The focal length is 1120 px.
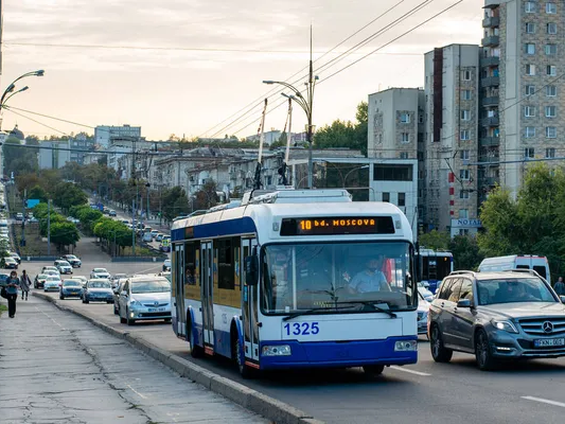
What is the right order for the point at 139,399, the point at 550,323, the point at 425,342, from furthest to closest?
the point at 425,342 > the point at 550,323 > the point at 139,399

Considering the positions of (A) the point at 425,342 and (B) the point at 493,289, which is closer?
(B) the point at 493,289

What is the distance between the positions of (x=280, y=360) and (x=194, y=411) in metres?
2.97

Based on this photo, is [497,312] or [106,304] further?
[106,304]

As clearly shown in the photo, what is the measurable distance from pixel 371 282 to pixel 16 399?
5098 millimetres

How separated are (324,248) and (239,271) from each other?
1946 millimetres

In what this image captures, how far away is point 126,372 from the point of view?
18.4 meters

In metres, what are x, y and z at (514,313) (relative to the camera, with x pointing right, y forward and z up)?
(3.68, 17.77, -1.61)

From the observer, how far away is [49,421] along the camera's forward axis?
12.2 meters

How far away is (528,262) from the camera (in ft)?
161

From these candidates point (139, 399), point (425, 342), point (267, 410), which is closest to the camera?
point (267, 410)

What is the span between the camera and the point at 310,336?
15579mm

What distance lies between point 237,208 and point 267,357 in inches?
125

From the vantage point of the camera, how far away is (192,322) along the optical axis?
21.4 metres

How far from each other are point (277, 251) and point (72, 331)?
17.1m

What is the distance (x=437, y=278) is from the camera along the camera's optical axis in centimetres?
6683

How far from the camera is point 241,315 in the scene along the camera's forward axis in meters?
16.9

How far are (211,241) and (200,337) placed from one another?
209 centimetres

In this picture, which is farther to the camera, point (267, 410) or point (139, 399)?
point (139, 399)

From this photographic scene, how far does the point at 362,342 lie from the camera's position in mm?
15658

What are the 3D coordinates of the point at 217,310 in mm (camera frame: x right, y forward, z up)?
(-1093, 18936, -1658)

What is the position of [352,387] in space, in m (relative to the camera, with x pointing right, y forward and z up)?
(0.99, 15.77, -2.47)

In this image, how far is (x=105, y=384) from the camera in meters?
16.5
